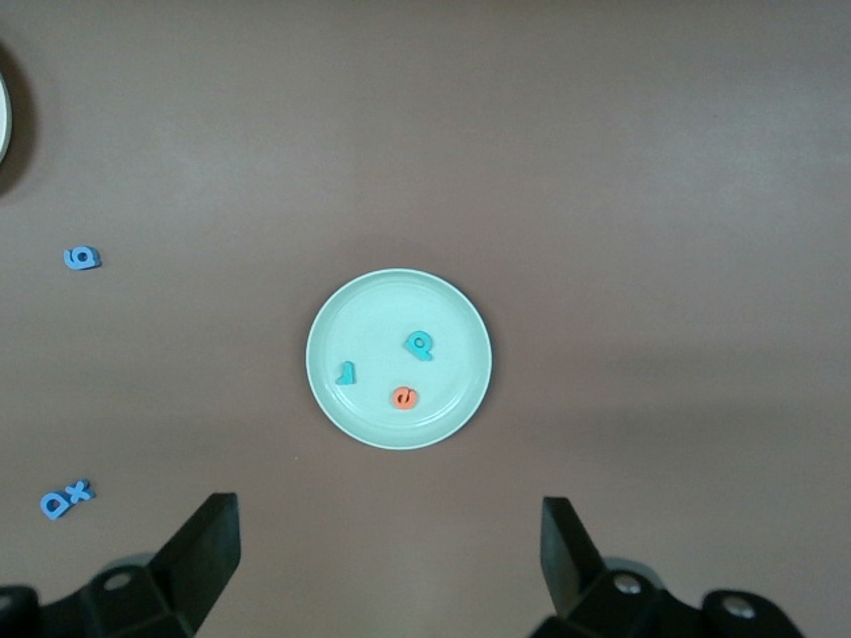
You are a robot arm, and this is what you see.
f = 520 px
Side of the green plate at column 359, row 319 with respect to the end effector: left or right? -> left
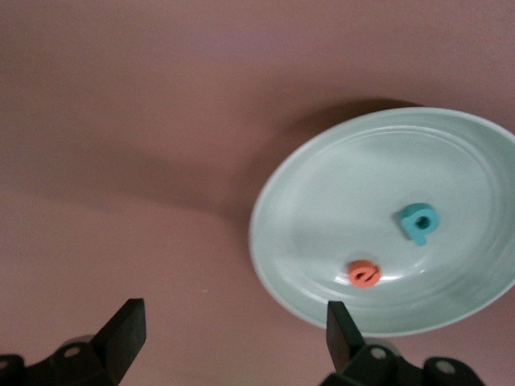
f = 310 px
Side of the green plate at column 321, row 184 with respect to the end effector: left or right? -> right
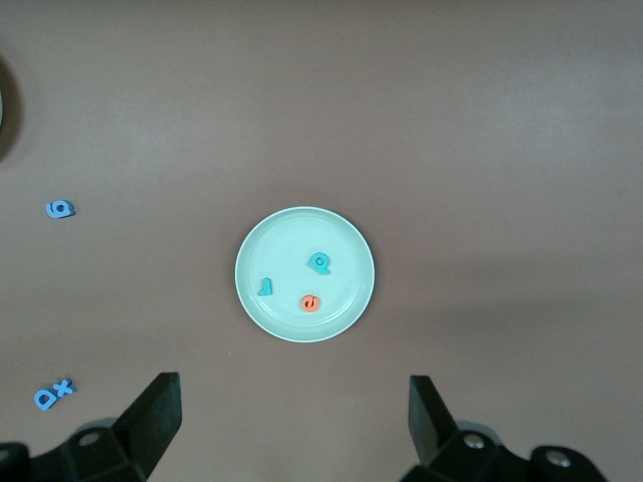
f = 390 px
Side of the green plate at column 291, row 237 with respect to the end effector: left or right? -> left
